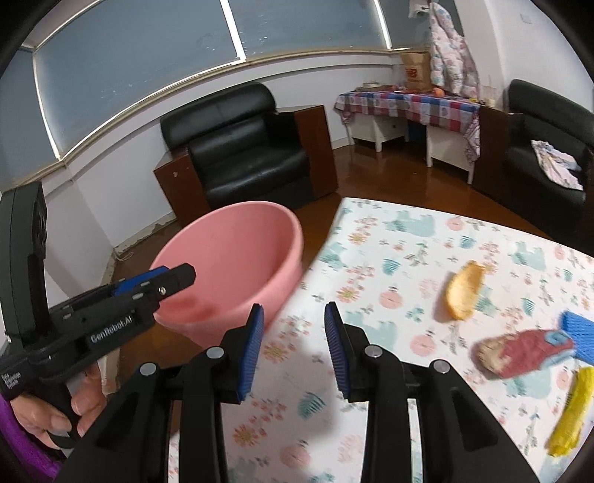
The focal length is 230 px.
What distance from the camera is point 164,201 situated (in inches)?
61.20

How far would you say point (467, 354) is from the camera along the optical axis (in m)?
0.145

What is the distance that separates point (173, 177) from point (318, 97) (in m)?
1.462

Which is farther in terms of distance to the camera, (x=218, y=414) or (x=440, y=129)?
(x=440, y=129)

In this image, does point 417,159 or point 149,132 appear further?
point 417,159

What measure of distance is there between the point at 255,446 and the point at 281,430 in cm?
2.7

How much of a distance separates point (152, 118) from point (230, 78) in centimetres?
62.6

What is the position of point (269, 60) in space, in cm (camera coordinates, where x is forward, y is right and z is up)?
(124.5, -19.9, 143.7)

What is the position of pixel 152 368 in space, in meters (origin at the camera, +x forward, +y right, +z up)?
(0.063, -0.052, -0.042)

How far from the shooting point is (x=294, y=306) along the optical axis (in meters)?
0.224

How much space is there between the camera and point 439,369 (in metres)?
0.062

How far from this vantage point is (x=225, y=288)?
41.2cm

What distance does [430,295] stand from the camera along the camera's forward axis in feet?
0.654

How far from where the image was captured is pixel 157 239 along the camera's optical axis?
149.6 cm

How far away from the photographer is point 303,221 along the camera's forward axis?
121.6cm

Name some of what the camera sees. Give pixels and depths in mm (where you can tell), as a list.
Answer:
- blue foam net (579, 334)
- yellow bag (572, 412)
- bin (238, 253): 397 mm
- orange peel (464, 294): 177 mm
- floral cloth (408, 260): 238 mm

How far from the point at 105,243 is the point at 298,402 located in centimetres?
197.3

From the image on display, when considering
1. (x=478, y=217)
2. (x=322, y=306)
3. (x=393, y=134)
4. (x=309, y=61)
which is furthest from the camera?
(x=393, y=134)
